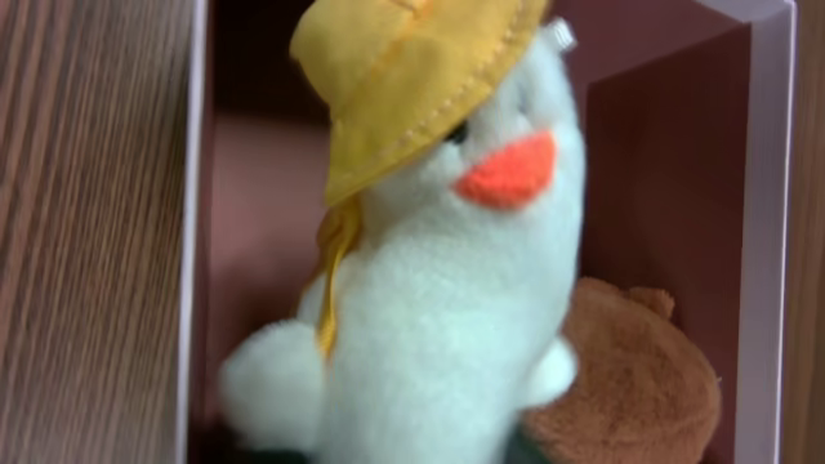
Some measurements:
If the camera may only move in a straight line, which of the white toy at (451, 356) or the brown plush at (634, 416) is the longer trip to bump?

the brown plush

If you average the pixel positions of the brown plush at (634, 416) and the white toy at (451, 356), is the result to the left or right of the brown plush at (634, 416)?

left

